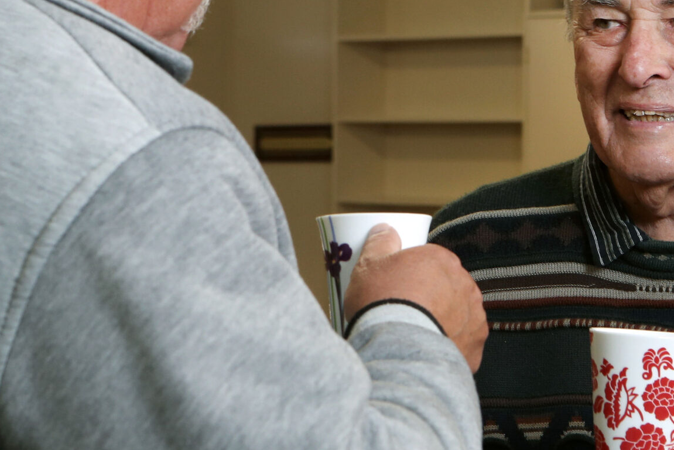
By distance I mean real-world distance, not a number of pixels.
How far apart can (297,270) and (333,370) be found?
0.08 meters

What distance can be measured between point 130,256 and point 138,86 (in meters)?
0.11

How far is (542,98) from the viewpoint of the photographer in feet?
20.9

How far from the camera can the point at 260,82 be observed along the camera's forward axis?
8.46 meters

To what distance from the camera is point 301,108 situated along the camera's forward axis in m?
8.20

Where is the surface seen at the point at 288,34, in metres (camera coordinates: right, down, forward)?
(-0.28, -1.12, 8.29)

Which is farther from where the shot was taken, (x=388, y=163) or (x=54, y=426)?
(x=388, y=163)

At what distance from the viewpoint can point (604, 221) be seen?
1.51m

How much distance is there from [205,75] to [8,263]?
787cm

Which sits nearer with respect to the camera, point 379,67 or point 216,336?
point 216,336

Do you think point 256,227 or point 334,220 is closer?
point 256,227

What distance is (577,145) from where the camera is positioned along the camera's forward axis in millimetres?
6296

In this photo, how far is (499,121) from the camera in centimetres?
695

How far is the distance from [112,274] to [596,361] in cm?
60

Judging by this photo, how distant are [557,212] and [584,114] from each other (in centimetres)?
12

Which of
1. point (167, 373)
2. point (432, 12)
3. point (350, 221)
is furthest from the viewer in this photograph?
point (432, 12)

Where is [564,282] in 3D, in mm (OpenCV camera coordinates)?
(250, 63, 1525)

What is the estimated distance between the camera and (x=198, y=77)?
8.39 metres

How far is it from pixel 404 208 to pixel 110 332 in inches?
262

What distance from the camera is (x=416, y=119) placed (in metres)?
7.35

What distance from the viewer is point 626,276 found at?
149 cm

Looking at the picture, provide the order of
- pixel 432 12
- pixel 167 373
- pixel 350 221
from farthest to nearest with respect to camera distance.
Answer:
1. pixel 432 12
2. pixel 350 221
3. pixel 167 373

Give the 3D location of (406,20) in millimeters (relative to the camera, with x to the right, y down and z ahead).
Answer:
(377, -1114, 7612)
